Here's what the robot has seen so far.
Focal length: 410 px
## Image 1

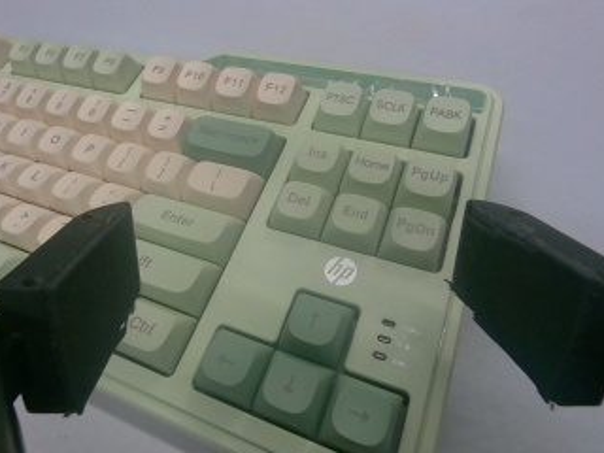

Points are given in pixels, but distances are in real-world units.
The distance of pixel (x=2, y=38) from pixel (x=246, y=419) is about 23.4 cm.
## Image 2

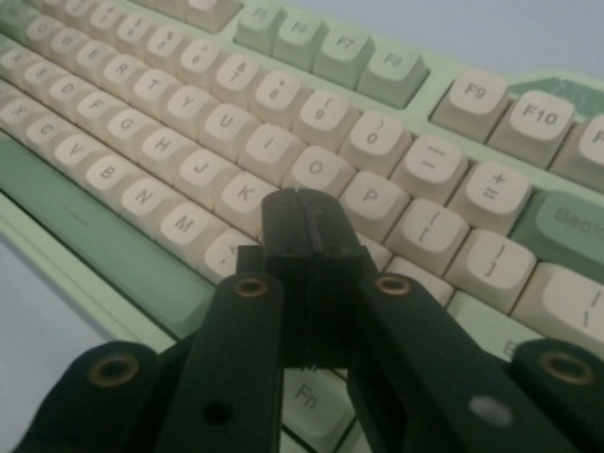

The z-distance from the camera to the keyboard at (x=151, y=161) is 13.8 cm.
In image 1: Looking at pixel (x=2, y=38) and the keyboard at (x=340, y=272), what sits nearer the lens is the keyboard at (x=340, y=272).
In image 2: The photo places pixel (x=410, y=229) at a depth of 11.7 cm.
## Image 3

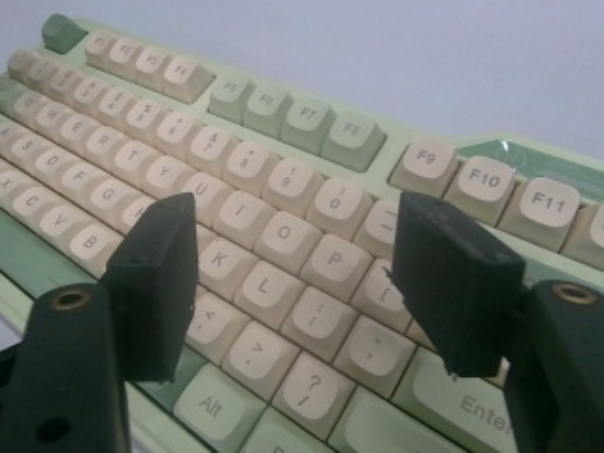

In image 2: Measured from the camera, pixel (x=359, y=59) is 14.2 cm away.
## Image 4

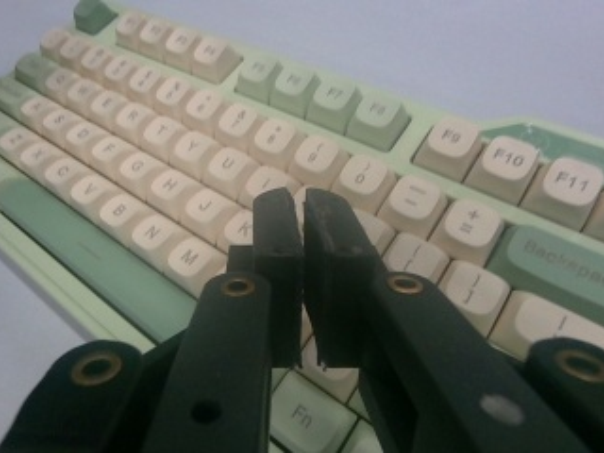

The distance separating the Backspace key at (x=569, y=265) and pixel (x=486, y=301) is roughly 2.5 cm.
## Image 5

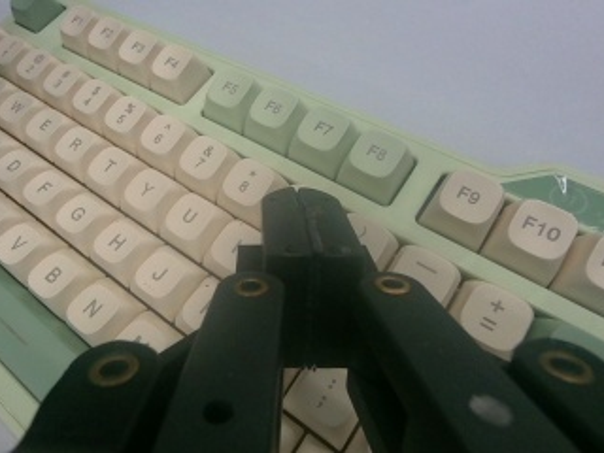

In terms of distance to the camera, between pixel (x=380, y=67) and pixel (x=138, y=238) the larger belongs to pixel (x=380, y=67).
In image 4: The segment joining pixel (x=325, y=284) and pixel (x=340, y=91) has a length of 10.3 cm.
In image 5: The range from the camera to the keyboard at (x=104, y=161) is 13.6 cm.
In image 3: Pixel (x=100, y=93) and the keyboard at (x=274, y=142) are 8.9 cm apart.
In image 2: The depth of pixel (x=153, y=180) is 13.4 cm.
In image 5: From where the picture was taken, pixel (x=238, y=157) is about 13.3 cm away.
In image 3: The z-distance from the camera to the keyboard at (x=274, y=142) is 16.3 cm.
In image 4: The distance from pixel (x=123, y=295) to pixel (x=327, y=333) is 8.3 cm.
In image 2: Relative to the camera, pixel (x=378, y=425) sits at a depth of 6.8 cm.
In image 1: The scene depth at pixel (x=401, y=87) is 16.7 cm.
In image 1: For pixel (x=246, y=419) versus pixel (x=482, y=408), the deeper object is pixel (x=482, y=408).
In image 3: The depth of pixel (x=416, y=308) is 9.2 cm.
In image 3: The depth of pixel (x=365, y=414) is 10.9 cm.
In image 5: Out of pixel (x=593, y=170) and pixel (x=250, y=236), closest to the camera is pixel (x=250, y=236).
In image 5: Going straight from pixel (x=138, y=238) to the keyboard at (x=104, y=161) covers 3.5 cm.
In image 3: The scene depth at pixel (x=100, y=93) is 18.2 cm.
